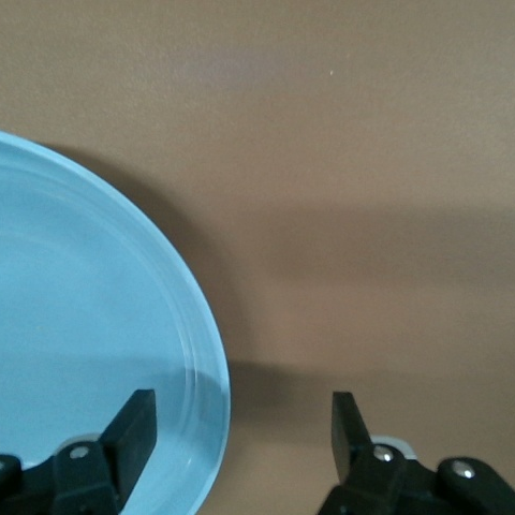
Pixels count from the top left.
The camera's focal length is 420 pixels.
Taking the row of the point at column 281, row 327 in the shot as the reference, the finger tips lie below it.
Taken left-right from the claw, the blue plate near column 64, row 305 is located 3 in left.
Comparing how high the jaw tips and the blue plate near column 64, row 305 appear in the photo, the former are lower.
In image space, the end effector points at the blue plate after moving up.
